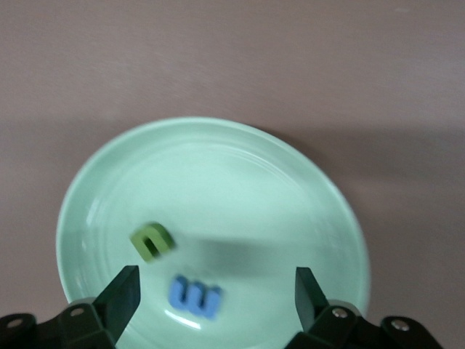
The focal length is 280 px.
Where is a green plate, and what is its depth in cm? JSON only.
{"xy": [249, 210], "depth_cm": 18.6}
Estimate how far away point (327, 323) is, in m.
0.100
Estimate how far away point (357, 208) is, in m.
0.180
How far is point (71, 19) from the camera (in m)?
0.181
